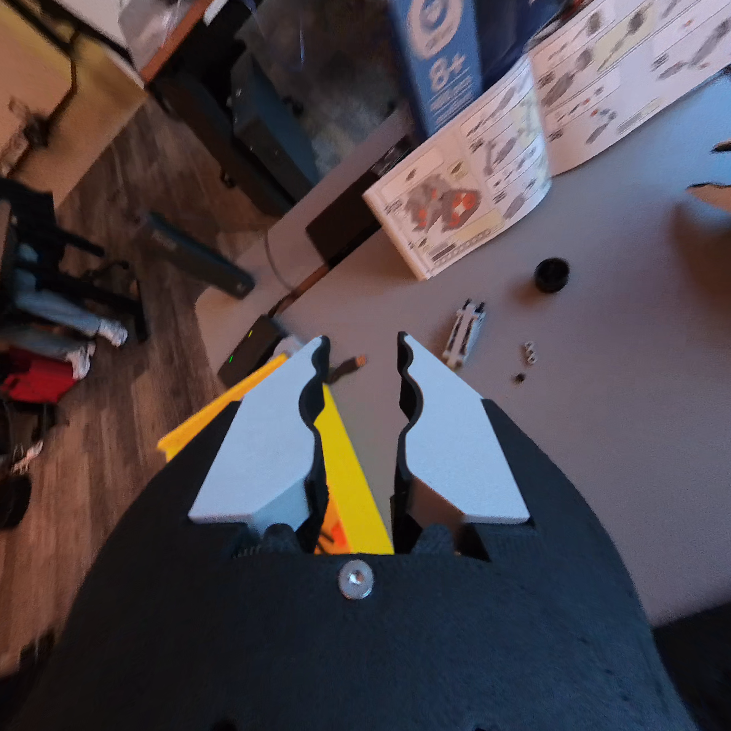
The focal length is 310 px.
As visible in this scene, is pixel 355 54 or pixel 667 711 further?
pixel 355 54

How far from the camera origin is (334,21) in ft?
6.57

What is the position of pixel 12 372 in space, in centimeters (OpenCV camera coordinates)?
(-226.5, 4.5, 196.7)

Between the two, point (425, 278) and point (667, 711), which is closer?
point (667, 711)

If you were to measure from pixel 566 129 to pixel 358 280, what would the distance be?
11.10 inches

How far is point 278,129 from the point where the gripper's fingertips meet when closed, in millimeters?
1656

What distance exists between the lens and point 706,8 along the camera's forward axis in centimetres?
27.7

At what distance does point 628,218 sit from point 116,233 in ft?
11.40

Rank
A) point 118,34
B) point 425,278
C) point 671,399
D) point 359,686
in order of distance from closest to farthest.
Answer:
point 359,686 → point 671,399 → point 425,278 → point 118,34

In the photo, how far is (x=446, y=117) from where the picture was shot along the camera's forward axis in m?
0.30

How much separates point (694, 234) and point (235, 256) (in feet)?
6.32

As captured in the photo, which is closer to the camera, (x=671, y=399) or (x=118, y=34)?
(x=671, y=399)

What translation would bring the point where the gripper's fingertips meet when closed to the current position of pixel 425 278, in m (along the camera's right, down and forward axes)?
(0.078, -0.099, 0.244)

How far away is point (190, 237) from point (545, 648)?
0.55 metres

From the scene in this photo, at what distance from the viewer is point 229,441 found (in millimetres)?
80

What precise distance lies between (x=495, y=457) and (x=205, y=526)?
66mm

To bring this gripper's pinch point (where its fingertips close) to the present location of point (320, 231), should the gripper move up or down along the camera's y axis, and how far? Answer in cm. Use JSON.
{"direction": "up", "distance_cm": 20.7}

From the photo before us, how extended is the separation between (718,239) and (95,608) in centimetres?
45.4

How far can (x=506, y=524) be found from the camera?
0.06m

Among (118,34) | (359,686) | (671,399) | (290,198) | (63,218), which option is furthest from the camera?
(63,218)

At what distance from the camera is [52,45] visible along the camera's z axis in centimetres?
415.5

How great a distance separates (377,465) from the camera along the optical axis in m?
0.36

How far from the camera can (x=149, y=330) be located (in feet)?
6.58

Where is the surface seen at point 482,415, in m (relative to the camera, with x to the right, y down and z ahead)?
(0.034, 0.014, 0.088)

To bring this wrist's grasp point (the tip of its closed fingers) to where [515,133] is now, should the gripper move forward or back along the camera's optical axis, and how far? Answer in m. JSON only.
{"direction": "forward", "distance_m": 0.148}

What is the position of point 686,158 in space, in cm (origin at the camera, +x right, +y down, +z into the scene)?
(31.8, -20.5, 30.4)

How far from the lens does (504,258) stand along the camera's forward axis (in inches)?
14.13
